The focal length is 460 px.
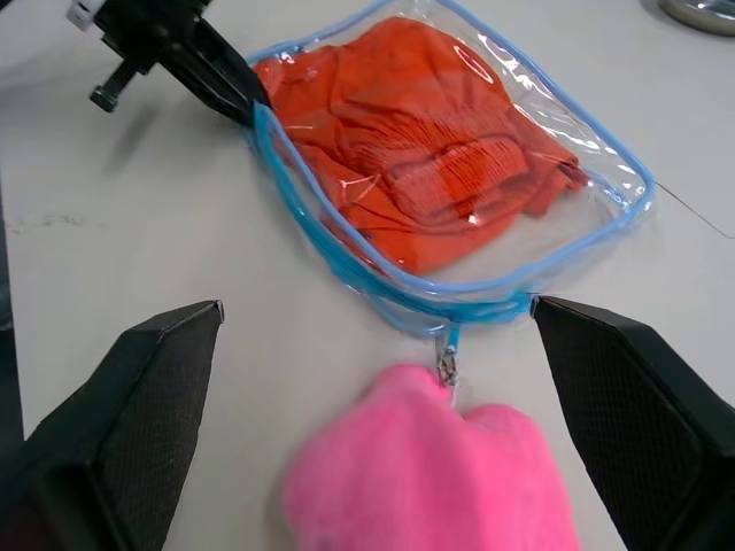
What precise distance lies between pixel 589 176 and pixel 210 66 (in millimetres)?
252

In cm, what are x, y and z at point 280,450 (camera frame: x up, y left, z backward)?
(-7.5, 3.3, -19.0)

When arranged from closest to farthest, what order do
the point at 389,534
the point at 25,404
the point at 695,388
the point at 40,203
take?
1. the point at 695,388
2. the point at 389,534
3. the point at 25,404
4. the point at 40,203

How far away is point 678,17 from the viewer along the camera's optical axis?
0.501 m

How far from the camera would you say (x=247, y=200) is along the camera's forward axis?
0.911ft

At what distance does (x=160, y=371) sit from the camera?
0.070 meters

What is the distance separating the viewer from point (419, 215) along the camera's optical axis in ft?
0.824

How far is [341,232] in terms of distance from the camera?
24.3 centimetres

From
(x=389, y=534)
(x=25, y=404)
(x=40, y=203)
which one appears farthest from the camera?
(x=40, y=203)

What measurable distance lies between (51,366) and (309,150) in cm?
17.8

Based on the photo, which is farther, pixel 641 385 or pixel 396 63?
pixel 396 63

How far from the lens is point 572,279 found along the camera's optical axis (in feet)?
0.829

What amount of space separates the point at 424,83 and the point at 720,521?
0.950 ft

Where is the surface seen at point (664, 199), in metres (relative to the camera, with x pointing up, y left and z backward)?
(0.051, -0.207, -0.305)

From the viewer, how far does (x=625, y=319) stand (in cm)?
7.8

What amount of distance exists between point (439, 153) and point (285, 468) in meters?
0.188

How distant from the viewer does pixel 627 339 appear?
0.071m

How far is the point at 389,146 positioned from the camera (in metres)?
0.270

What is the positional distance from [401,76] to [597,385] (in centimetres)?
27.2

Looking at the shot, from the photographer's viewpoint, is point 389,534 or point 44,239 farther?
point 44,239

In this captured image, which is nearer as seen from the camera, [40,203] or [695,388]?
[695,388]

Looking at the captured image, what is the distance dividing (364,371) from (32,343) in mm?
159

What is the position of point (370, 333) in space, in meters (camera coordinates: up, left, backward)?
(-0.031, -0.005, -0.232)
